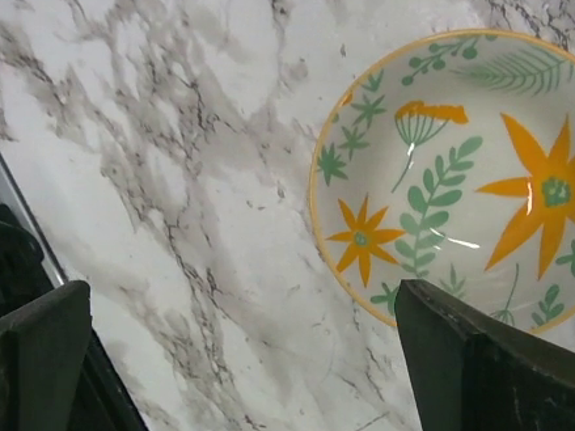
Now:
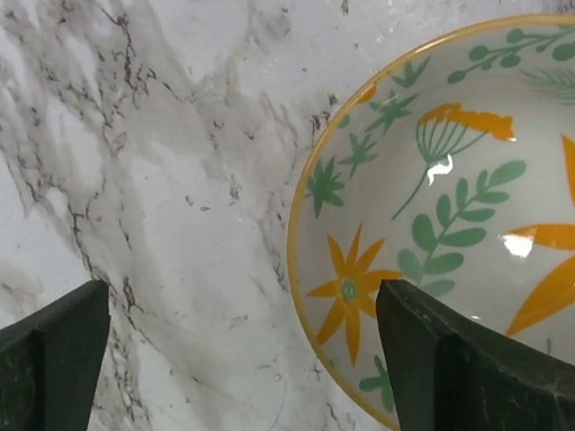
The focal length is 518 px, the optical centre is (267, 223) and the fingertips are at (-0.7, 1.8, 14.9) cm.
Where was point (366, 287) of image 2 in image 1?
[375, 239]
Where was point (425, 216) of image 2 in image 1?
[415, 187]
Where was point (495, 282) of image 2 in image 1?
[475, 228]
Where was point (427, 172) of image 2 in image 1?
[412, 154]
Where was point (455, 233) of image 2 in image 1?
[439, 196]
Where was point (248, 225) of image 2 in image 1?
[293, 216]
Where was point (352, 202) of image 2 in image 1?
[356, 177]
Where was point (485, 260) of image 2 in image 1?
[464, 213]
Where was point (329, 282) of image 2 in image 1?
[343, 232]
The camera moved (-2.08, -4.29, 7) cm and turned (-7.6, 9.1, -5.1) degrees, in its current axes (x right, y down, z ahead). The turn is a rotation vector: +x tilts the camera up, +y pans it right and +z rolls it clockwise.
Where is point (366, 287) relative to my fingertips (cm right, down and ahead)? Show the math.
Match in image 1: (375, 239)
Lens distortion: small
Corrected for the turn = (375, 239) rotated by (7.6, -9.1, 5.1) degrees = (293, 176)
Parallax in y = 176 − 287 = -111 px
Pixels from centre = 176 − 223 = -47 px
Depth = (focal length × move down − pixels from centre × move ahead) / parallax = (518 × (-4.29) − (-47) × 7) / (-111) = (-2222.22 − (-329)) / (-111) = -1893.22 / (-111) = 17.1 cm
Right of the camera = (x − centre x) × depth / focal length = (366 − 267) × 17.1 / 518 = 3.3 cm
Down from the camera = (y − centre y) × depth / focal length = (287 − 223) × 17.1 / 518 = 2.1 cm
From the fingertips = (right, down, depth) − fingertips = (3.3, 2.1, 17.1) − (-0.7, 1.8, 14.9) = (4.0, 0.3, 2.2) cm
If I closed now, would that point be between the fingertips? maybe
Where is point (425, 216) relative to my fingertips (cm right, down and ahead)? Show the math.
Match in image 1: (415, 187)
Lens distortion: small
Corrected for the turn = (415, 187) rotated by (7.6, -9.1, 5.1) degrees = (336, 129)
Parallax in x = 336 − 425 = -89 px
Pixels from centre = 336 − 267 = 69 px
Depth = (focal length × move right − pixels from centre × move ahead) / parallax = (518 × (-2.08) − 69 × 7) / (-89) = (-1077.44 − 483) / (-89) = -1560.44 / (-89) = 17.5 cm
Right of the camera = (x − centre x) × depth / focal length = (425 − 267) × 17.5 / 518 = 5.3 cm
Down from the camera = (y − centre y) × depth / focal length = (216 − 223) × 17.5 / 518 = -0.2 cm
From the fingertips = (right, down, depth) − fingertips = (5.3, -0.2, 17.5) − (-0.7, 1.8, 14.9) = (6.0, -2.0, 2.6) cm
If I closed now, would that point be between the fingertips? no
